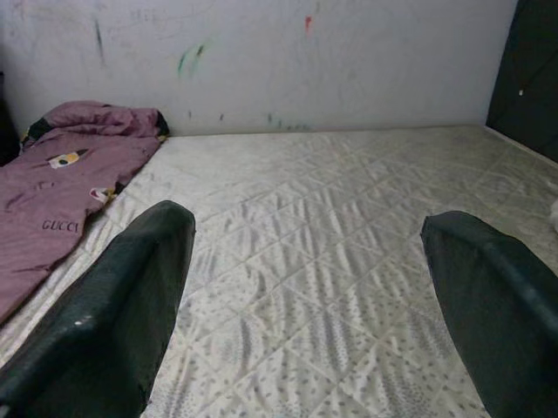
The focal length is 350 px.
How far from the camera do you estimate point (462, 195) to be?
2.916ft

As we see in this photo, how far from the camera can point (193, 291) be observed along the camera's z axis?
60.9 cm

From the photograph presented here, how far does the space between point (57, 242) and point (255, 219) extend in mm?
413

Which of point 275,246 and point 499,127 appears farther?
point 499,127

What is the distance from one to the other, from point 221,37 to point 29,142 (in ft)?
2.50

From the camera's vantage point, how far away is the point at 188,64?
1.22 m

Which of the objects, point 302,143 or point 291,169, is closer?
point 291,169

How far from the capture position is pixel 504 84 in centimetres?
121.2

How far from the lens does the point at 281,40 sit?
47.10 inches

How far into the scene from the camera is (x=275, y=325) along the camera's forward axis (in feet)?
1.77

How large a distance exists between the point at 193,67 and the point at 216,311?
949 millimetres

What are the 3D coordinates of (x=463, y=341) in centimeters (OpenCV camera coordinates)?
(4.4, 3.2, 8.5)

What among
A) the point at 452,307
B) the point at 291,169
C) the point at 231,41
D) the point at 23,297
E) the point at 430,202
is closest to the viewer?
the point at 452,307

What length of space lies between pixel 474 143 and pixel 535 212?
1.438ft

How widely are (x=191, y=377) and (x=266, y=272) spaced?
22.7 cm

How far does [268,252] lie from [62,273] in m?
0.39

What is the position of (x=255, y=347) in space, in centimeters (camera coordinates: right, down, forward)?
(-3.5, 20.2, 50.7)

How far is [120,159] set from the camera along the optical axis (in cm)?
105.4

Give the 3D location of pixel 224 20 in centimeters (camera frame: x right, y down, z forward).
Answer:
(-18.2, -61.5, 116.5)

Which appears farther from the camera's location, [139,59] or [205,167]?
[139,59]

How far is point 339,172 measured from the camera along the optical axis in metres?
1.01

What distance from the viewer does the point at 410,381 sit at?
1.503 feet

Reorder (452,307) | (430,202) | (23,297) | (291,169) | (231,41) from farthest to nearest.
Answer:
(231,41) → (291,169) → (430,202) → (23,297) → (452,307)
